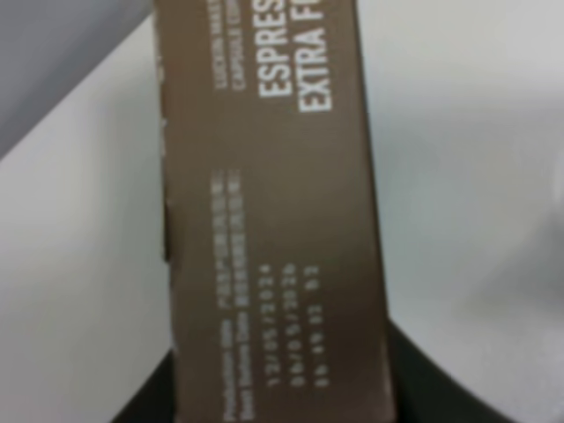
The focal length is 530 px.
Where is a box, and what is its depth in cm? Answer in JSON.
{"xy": [273, 238], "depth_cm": 7.9}
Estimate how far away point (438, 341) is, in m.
0.136
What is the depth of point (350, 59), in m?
0.082
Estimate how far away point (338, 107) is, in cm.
8.1
